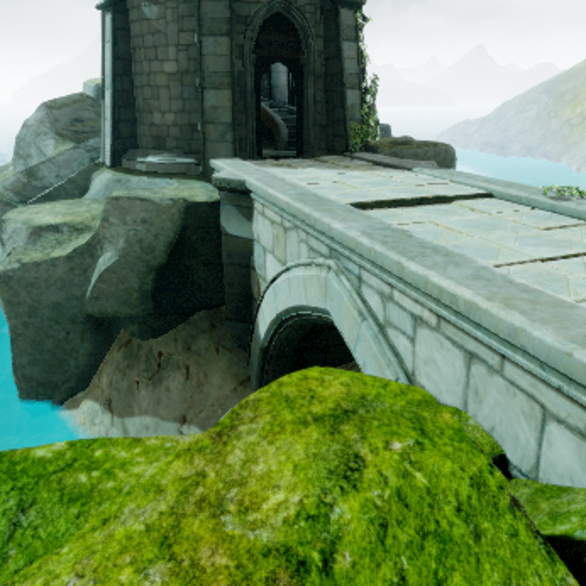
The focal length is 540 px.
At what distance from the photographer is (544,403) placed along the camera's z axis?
372 cm

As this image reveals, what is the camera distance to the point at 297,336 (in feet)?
32.2

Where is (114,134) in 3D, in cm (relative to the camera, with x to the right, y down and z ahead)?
(-476, -427, 1432)

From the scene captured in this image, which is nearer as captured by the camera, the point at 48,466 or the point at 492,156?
the point at 48,466

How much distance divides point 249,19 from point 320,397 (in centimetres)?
1184

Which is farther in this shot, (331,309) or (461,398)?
(331,309)

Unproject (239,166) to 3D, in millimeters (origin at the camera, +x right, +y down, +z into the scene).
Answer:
(-1127, -2712, 11383)

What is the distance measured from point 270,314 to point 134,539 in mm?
7166

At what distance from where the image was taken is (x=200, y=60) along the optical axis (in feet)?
40.6

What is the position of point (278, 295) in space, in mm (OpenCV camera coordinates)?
(-226, 14, 8932)

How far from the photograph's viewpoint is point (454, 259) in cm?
500

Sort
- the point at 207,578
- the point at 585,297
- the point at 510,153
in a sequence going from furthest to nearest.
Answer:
the point at 510,153, the point at 585,297, the point at 207,578

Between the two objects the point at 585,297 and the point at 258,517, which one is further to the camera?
the point at 585,297

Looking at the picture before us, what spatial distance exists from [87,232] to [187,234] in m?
2.95

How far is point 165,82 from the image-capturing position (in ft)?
43.9

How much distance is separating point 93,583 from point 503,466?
3071mm

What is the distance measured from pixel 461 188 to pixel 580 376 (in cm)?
642

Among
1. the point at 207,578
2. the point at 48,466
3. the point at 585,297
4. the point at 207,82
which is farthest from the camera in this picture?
the point at 207,82

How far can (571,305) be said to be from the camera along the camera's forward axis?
392 cm

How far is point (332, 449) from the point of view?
9.01ft

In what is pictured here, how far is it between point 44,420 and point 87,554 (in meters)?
11.0

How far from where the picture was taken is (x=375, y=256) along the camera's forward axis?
5506 mm

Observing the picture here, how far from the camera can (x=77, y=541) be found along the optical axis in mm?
2625
